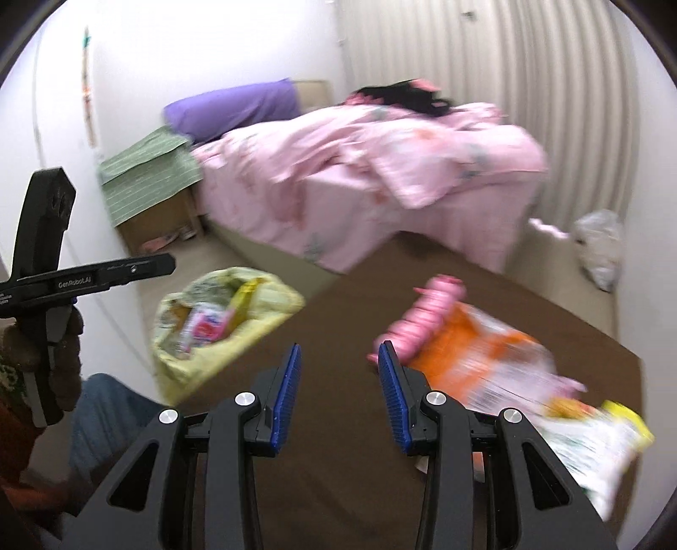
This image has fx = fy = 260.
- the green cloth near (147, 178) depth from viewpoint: 1.24 metres
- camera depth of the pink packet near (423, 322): 0.27 metres
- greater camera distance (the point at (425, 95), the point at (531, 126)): the point at (531, 126)
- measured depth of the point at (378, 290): 0.34 metres
